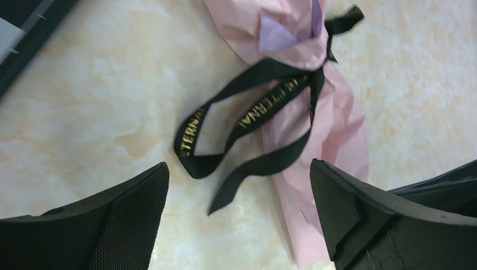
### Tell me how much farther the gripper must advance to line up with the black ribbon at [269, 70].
Roughly 0.117 m

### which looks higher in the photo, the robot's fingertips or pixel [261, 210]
The robot's fingertips

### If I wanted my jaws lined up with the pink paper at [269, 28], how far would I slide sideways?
Right 0.025 m

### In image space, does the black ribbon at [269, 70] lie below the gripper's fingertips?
No

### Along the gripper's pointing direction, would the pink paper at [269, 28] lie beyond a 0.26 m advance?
No

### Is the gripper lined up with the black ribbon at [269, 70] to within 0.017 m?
No

